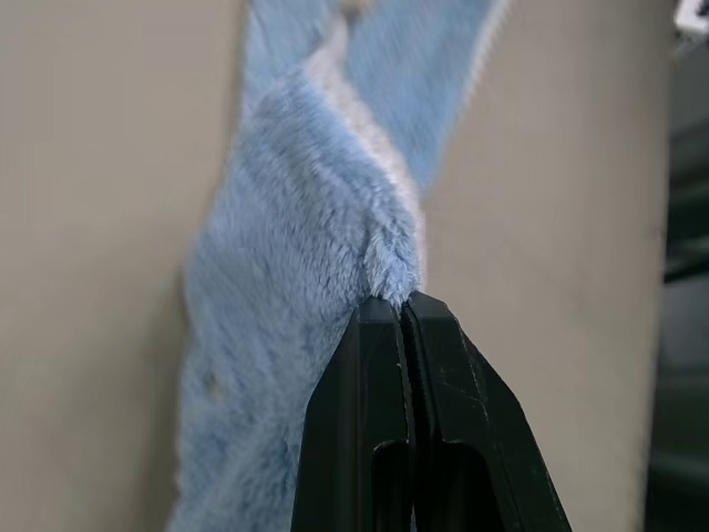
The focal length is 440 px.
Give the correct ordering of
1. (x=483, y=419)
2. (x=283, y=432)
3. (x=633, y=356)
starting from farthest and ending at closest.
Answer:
(x=633, y=356), (x=283, y=432), (x=483, y=419)

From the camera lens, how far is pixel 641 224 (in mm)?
155

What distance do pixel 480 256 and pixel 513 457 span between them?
4.00 inches

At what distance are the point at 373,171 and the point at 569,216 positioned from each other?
0.308 ft

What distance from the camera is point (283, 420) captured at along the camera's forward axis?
96mm

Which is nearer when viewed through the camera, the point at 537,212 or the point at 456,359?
the point at 456,359

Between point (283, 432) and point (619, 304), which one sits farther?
point (619, 304)

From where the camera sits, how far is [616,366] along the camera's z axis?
13.4 centimetres

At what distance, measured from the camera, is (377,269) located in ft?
0.301

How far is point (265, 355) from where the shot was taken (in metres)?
0.107

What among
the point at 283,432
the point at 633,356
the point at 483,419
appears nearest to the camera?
the point at 483,419

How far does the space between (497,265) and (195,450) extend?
110 millimetres

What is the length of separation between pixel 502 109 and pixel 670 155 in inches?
2.60

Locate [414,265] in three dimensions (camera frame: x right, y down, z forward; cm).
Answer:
(1.3, -0.1, 9.5)

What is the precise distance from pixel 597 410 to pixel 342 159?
4.12 inches

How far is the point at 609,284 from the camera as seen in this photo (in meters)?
0.146

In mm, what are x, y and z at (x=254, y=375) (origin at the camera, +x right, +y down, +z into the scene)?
(-25, 26, 107)

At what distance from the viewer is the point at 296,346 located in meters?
0.102

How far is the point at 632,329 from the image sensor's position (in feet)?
0.456

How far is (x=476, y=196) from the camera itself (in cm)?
16.2

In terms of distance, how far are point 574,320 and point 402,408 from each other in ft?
0.338

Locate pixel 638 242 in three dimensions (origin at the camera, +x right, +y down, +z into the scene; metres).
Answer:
(0.100, -0.009, 0.152)

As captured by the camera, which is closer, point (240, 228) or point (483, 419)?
point (483, 419)
